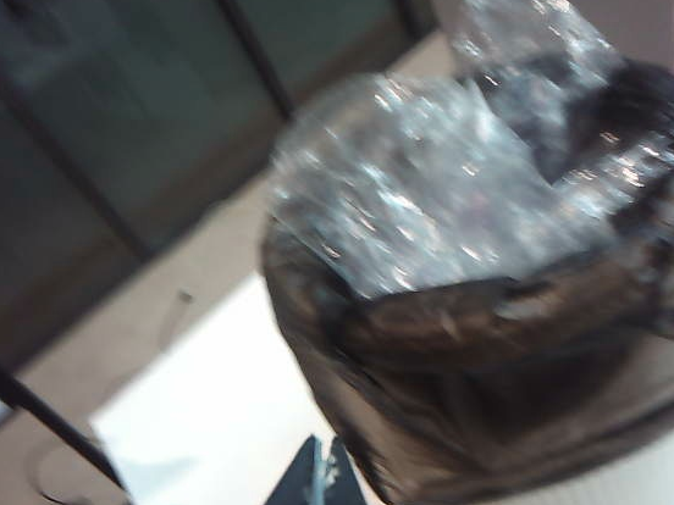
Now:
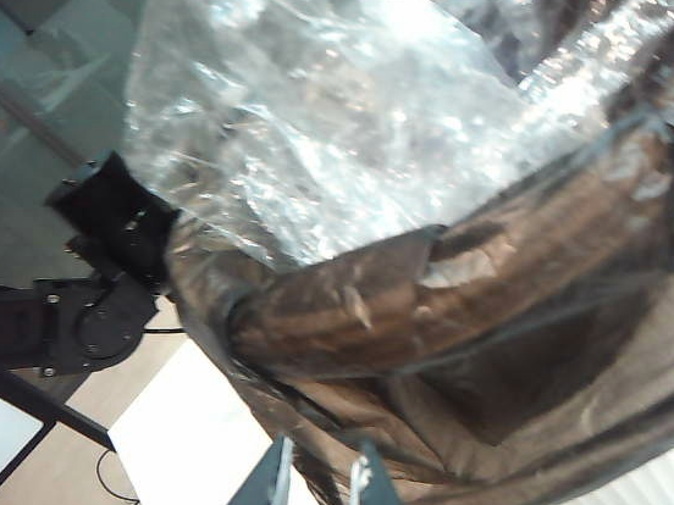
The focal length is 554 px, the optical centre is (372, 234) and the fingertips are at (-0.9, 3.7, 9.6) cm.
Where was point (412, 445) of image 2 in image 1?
[449, 434]
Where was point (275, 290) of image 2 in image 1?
[384, 304]
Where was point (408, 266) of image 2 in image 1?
[487, 302]
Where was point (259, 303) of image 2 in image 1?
[368, 311]
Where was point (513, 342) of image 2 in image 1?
[539, 365]
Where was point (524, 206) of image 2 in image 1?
[570, 275]
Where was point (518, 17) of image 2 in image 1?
[552, 136]
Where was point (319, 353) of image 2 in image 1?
[412, 352]
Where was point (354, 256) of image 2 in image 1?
[447, 289]
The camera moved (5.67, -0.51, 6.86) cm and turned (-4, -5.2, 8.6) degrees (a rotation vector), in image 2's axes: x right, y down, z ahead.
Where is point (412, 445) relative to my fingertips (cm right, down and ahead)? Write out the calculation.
Match in image 1: (449, 434)
Lens distortion: small
Corrected for the turn = (449, 434) rotated by (4, 5.2, -8.6) degrees = (525, 377)
Disparity in x = 525 - 412 = 113 px
Pixels from centre = 525 - 372 = 153 px
Depth = (focal length × move right - pixels from centre × move ahead) / disparity = (554 × 5.67 - 153 × 6.86) / 113 = (3141.18 - 1049.58) / 113 = 2091.6 / 113 = 18.5 cm
Right of the camera = (x - centre x) × depth / focal length = (412 - 372) × 18.5 / 554 = 1.3 cm
Down from the camera = (y - centre y) × depth / focal length = (445 - 234) × 18.5 / 554 = 7.0 cm
Offset = (right, down, depth) - fingertips = (1.3, 7.0, 18.5) - (-0.9, 3.7, 9.6) = (2.2, 3.3, 8.9) cm
If I closed now, would that point be between the fingertips? no
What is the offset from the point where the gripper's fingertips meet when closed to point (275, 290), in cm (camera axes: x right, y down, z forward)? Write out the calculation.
Match in image 1: (384, 304)
Lens distortion: small
Corrected for the turn = (384, 304) rotated by (4, 5.2, -8.6) degrees = (442, 259)
Disparity in x = 442 - 275 = 167 px
Pixels from centre = 442 - 372 = 70 px
Depth = (focal length × move right - pixels from centre × move ahead) / disparity = (554 × 5.67 - 70 × 6.86) / 167 = (3141.18 - 480.2) / 167 = 2660.98 / 167 = 15.9 cm
Right of the camera = (x - centre x) × depth / focal length = (275 - 372) × 15.9 / 554 = -2.8 cm
Down from the camera = (y - centre y) × depth / focal length = (290 - 234) × 15.9 / 554 = 1.6 cm
Offset = (right, down, depth) - fingertips = (-2.8, 1.6, 15.9) - (-0.9, 3.7, 9.6) = (-1.9, -2.1, 6.3) cm
If I closed now, would that point be between the fingertips? no
